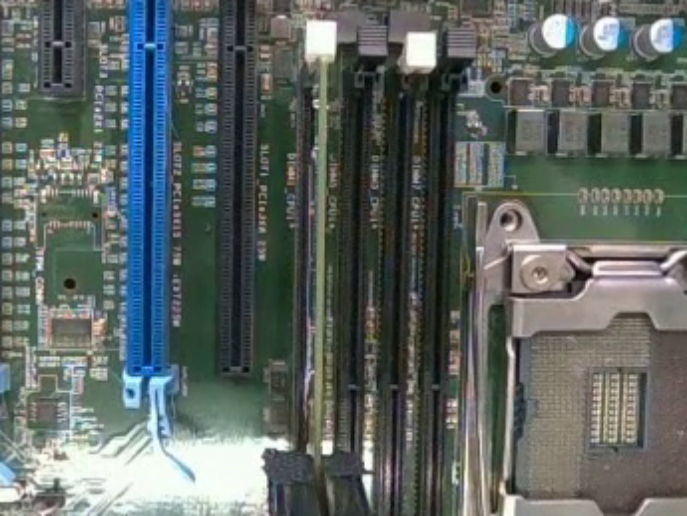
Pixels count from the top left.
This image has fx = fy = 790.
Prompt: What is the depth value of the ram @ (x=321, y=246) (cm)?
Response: 18.8

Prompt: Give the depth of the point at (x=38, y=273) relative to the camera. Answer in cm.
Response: 18.5

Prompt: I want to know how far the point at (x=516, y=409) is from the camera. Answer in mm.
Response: 201

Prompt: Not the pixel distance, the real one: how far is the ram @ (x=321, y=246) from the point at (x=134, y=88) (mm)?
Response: 57

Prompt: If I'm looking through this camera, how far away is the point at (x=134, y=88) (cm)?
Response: 17.7

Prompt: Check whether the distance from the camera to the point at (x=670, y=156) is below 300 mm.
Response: yes

